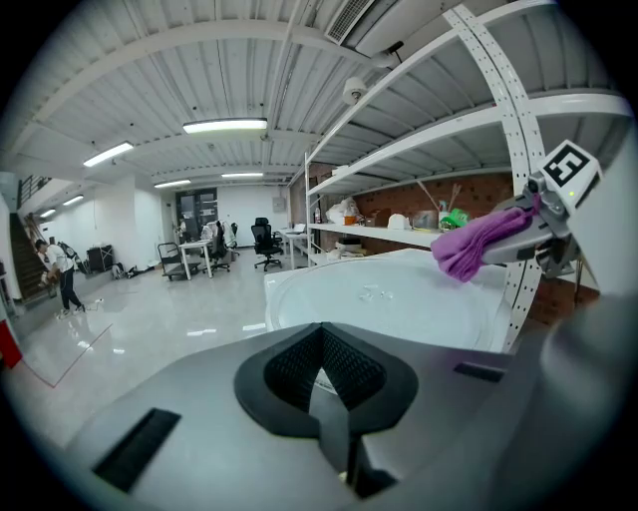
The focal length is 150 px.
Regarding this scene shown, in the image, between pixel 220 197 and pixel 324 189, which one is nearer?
pixel 324 189

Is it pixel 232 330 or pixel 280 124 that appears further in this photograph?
pixel 280 124

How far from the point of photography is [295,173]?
473.6 cm

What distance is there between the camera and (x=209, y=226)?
3.30m

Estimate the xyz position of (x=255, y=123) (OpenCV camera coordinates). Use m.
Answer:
(-0.878, -1.770, 1.617)

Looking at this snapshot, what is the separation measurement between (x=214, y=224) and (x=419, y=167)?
12.465 ft

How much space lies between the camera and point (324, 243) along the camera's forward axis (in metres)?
2.91

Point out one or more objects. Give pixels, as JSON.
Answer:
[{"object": "plate", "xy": [399, 298]}]

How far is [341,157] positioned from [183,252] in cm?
335.2

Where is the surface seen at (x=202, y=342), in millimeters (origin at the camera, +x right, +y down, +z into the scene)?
(-1229, 971, 1209)

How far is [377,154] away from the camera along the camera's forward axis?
27.45 inches

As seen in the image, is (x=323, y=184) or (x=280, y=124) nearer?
(x=323, y=184)

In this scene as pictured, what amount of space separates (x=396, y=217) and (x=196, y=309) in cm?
259.5

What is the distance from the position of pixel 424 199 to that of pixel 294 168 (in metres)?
4.50

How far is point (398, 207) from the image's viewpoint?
4.480 feet

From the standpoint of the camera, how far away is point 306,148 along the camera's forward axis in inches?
134.62

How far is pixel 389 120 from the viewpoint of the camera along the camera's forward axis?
88.0 cm

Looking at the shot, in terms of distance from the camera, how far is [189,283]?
8.108ft
